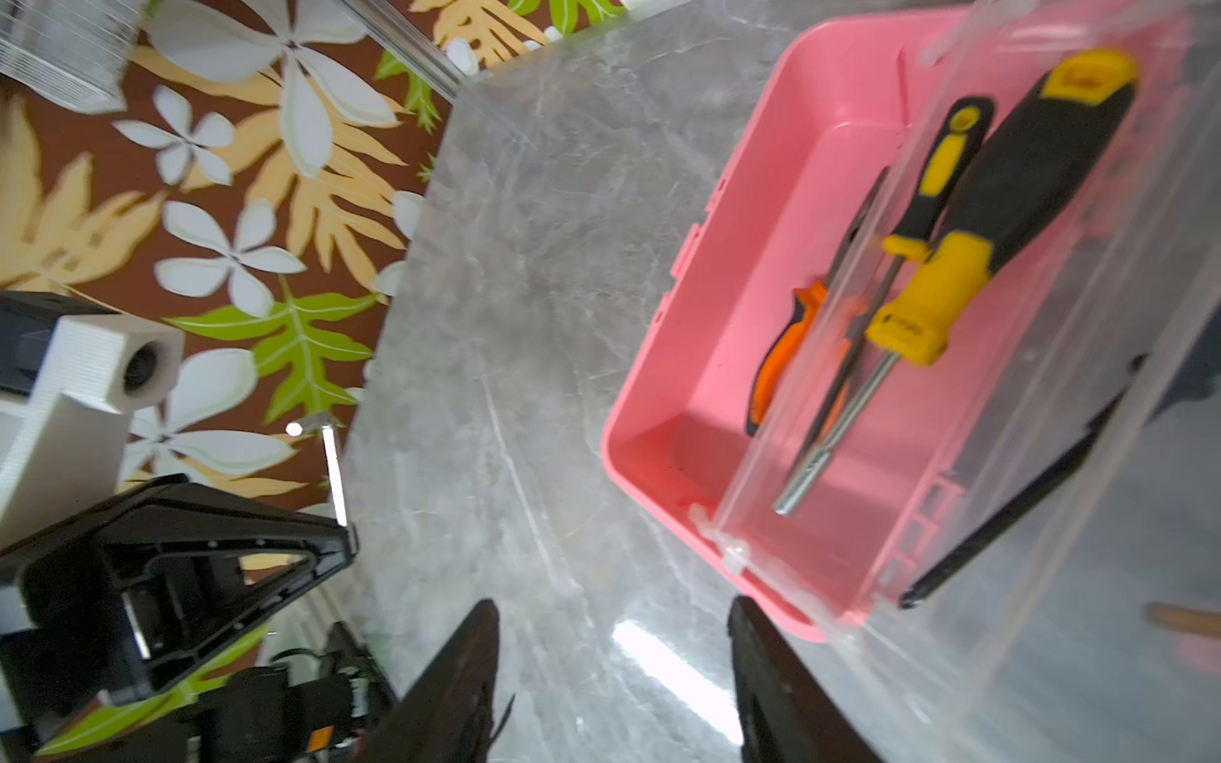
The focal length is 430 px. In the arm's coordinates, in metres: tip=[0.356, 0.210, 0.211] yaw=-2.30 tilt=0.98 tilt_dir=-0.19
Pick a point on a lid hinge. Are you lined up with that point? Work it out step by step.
Lid hinge: pixel (733, 555)
Going straight down, the gripper lands at: (766, 582)
Offset right in the image: about -0.010 m
Offset up in the image: about 0.010 m
Image right, in the arm's axes = (cos(yaw), sin(yaw)) = (cos(-2.30), sin(-2.30)) = (-0.666, -0.746)
Image up, in the arm's axes = (-sin(yaw), cos(yaw)) = (0.746, -0.666)
Move = offset right * image right + offset up * image up = -0.010 * (-0.666, -0.746) + 0.010 * (0.746, -0.666) = (0.014, 0.001) m
Target = tip + move = (0.356, 0.210) + (0.014, 0.001) = (0.370, 0.211) m
Distance to move = sqrt(0.014^2 + 0.001^2) = 0.014 m
Lined up (within 0.02 m)? 0.014 < 0.02, so yes
